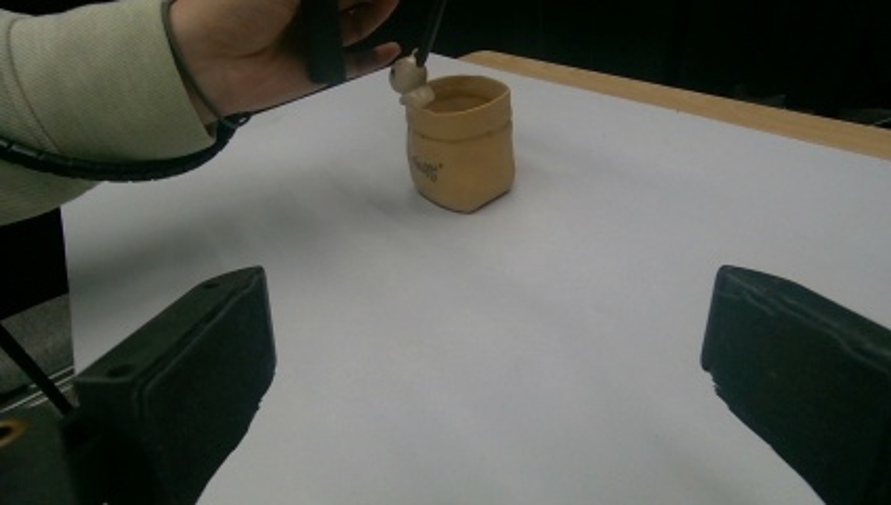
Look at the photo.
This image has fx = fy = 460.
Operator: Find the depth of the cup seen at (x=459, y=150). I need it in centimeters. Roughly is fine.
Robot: Somewhere near 31 cm.
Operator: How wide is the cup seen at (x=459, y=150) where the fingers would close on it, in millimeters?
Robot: My estimate is 74 mm.
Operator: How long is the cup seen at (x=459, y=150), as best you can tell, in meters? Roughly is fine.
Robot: Looks like 0.10 m.
